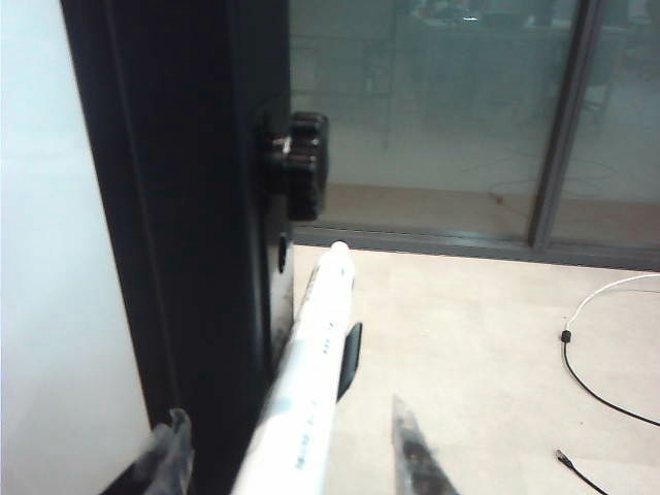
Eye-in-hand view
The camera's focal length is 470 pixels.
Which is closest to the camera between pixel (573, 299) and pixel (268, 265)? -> pixel (268, 265)
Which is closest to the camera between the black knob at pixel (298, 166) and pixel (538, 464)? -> black knob at pixel (298, 166)
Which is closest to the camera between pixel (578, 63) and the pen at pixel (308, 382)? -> pen at pixel (308, 382)
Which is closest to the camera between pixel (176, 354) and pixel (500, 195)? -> pixel (176, 354)
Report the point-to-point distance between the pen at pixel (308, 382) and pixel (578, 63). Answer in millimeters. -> 1712
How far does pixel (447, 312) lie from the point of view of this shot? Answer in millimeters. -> 1548
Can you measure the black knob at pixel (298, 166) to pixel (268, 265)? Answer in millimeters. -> 22
